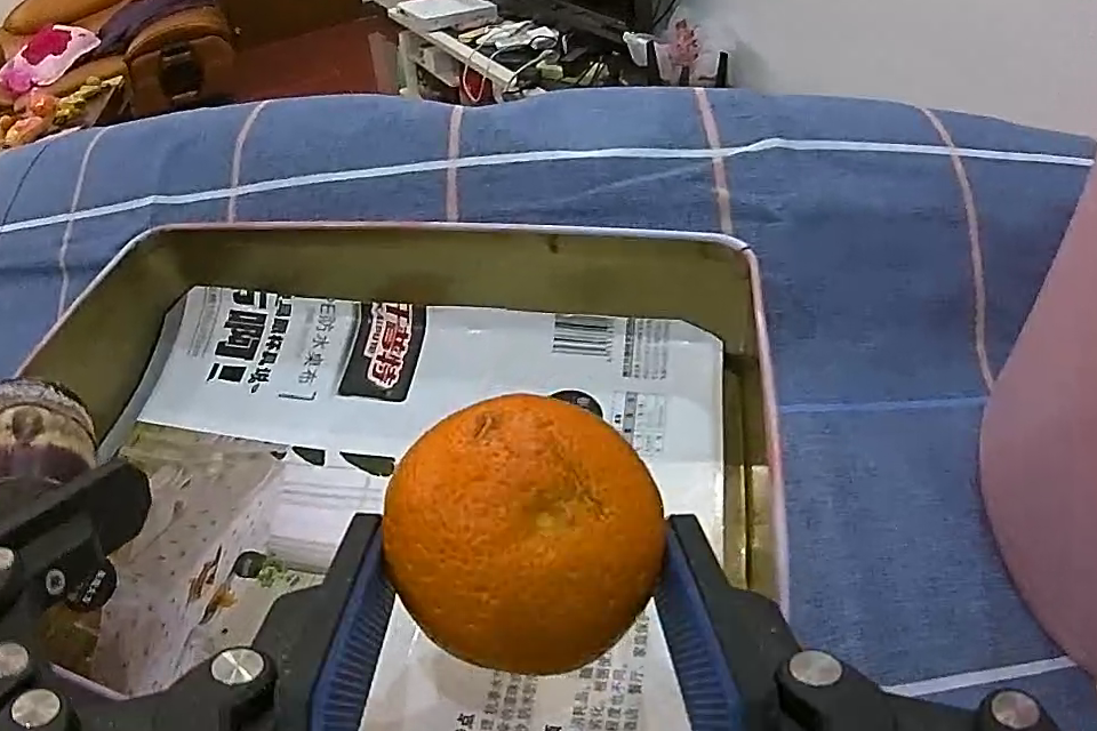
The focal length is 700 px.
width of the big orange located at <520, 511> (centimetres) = 4
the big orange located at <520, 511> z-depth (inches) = 4
